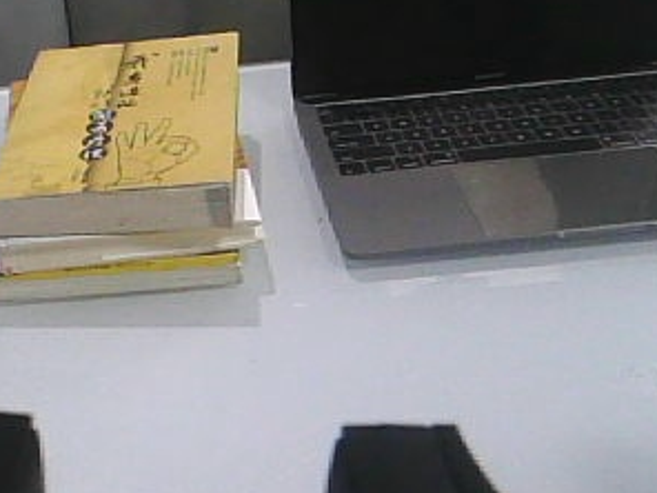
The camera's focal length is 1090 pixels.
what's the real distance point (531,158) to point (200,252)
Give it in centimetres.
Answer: Roughly 23.8 cm in a straight line.
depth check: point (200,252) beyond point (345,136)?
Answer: No.
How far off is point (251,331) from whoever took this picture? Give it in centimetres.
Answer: It's about 59.8 cm away.
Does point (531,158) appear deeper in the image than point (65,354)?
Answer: Yes.
